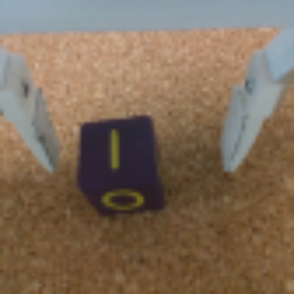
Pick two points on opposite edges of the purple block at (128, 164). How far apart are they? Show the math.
Physical size ≈ 3.3 cm
Opposite edges: (80, 170), (156, 161)
Apparent size = √((156 − 80)² + (170 − 161)²) = 77 px
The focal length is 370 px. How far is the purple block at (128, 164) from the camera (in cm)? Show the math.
Distance = focal length × physical size / apparent size = 370 × 3.3 / 77 = 15.9 cm
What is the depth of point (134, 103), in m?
0.222
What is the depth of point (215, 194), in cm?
18.8
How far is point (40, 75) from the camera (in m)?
0.243
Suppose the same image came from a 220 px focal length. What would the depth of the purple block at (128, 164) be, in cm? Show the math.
Distance = focal length × physical size / apparent size = 220 × 3.3 / 77 = 9.4 cm
